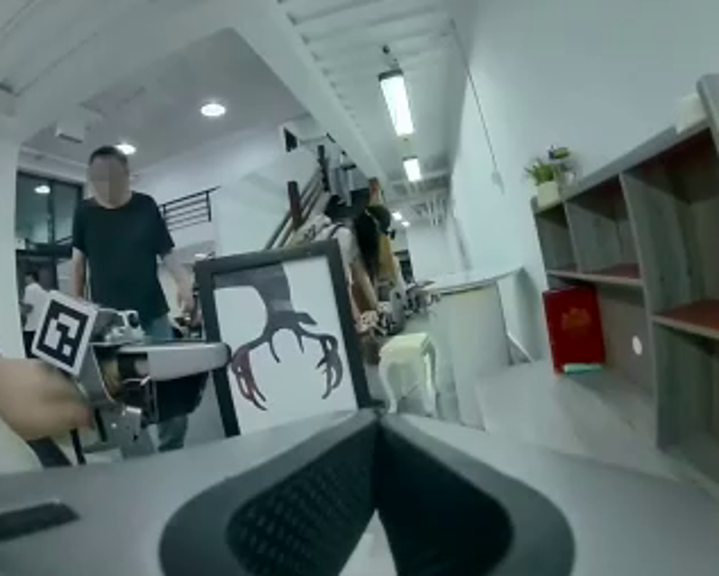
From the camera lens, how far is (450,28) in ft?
6.622

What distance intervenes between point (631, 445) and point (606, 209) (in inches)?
23.18

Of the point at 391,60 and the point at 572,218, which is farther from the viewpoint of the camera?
the point at 391,60

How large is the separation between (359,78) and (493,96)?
1469mm

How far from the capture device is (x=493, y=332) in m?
1.655

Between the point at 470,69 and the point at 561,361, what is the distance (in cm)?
185.3

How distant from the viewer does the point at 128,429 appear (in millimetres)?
297

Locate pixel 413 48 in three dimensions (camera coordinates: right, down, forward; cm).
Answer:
(41.2, -186.7, 225.0)

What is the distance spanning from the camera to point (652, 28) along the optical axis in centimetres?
40.2

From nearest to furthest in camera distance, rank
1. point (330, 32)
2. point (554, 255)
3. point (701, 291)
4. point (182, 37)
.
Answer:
point (701, 291)
point (554, 255)
point (182, 37)
point (330, 32)

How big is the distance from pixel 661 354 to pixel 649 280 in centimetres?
14.7

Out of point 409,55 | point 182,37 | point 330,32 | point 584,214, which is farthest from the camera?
point 409,55

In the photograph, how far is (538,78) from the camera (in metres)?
0.985

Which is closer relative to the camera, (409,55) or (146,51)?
(146,51)

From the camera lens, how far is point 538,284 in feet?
5.403

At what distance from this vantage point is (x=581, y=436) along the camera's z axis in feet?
2.278

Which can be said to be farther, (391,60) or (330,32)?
(391,60)

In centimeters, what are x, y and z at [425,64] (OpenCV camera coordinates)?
(54.2, -187.3, 245.9)

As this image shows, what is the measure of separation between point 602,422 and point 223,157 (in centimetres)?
494.3

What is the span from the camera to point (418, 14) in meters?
1.854

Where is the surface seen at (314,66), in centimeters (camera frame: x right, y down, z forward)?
(-36.4, -163.2, 221.2)

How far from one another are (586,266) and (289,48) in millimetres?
2040

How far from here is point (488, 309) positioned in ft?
5.369
